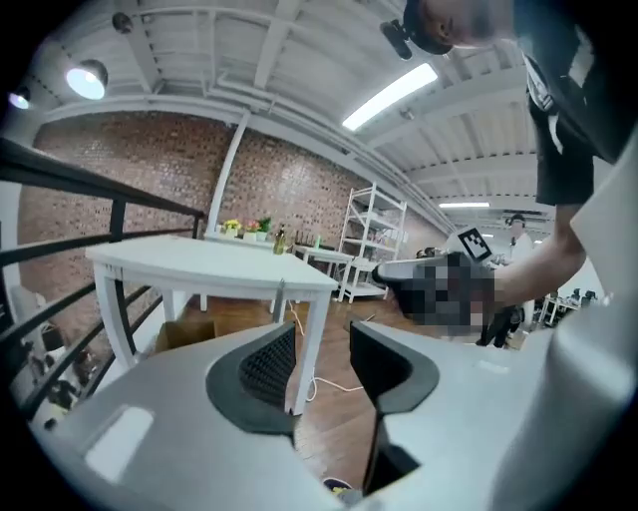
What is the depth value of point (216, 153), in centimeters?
about 158.5 centimeters

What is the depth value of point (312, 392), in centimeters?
about 71.8 centimeters

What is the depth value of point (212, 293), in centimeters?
about 34.4 centimeters

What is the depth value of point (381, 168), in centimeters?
about 261.4 centimeters

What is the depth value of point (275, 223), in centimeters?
about 215.8 centimeters

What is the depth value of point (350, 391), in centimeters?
about 75.9 centimeters

